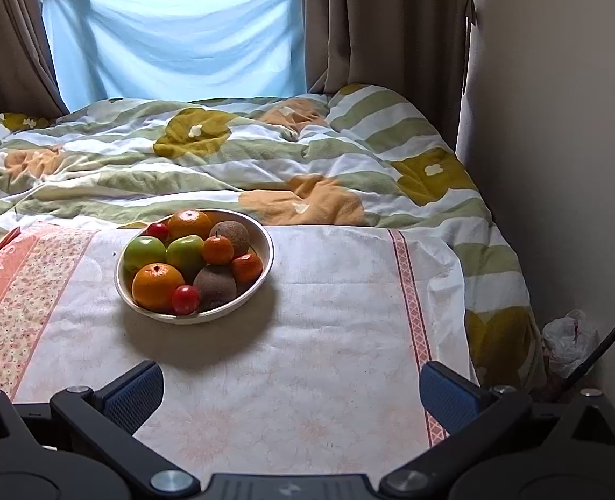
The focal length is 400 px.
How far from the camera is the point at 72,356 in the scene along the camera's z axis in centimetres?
40.0

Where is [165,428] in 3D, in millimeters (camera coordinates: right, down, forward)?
(-136, 171, 343)

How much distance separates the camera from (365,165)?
1001mm

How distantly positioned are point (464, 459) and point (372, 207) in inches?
34.24

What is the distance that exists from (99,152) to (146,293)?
0.94 m

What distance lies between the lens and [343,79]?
1350 millimetres

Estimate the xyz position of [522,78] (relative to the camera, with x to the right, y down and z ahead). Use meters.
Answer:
(0.634, -0.509, 0.983)

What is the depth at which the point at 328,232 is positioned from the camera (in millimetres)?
573

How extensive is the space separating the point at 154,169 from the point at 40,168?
44.4 cm

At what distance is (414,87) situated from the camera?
4.735 ft

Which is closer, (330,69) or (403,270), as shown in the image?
(403,270)

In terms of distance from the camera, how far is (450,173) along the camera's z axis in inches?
38.57

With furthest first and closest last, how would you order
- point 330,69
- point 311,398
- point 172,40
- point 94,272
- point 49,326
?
1. point 172,40
2. point 330,69
3. point 94,272
4. point 49,326
5. point 311,398

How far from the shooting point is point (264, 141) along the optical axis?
3.465 ft

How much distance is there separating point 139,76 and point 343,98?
93.5cm

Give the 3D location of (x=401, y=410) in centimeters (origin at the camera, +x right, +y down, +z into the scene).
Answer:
(9.4, 15.6, 36.4)

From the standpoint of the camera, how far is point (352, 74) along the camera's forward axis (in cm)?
131.2

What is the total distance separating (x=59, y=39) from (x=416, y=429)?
1.99 m

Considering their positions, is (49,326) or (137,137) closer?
(49,326)

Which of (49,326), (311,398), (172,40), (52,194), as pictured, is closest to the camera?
(311,398)

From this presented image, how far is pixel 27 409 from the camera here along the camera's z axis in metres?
0.07

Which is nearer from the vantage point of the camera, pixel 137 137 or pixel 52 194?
pixel 52 194

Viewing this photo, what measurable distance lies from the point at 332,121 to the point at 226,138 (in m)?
0.39
